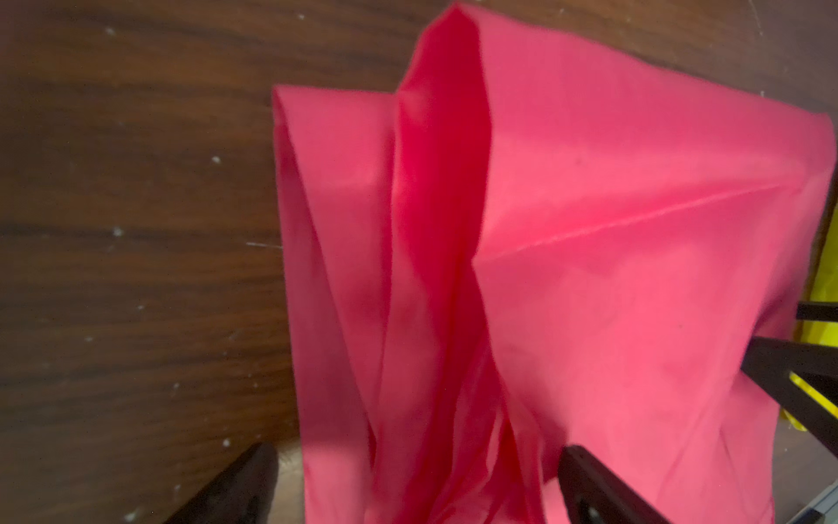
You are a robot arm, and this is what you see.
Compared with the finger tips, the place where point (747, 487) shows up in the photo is lower.
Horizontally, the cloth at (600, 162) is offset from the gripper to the right.
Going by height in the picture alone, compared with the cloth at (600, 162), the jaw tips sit lower.
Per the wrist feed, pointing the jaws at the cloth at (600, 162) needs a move up.
